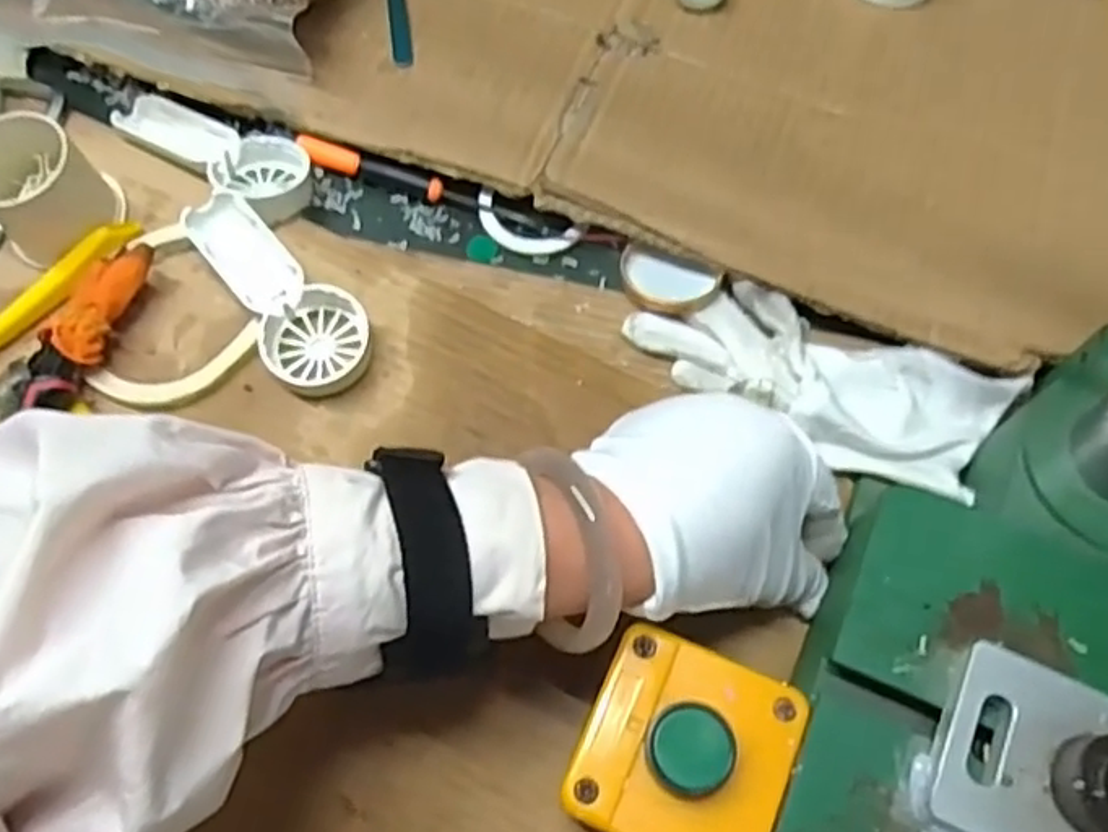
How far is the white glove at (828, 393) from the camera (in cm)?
40.9
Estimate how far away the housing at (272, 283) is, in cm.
42.4
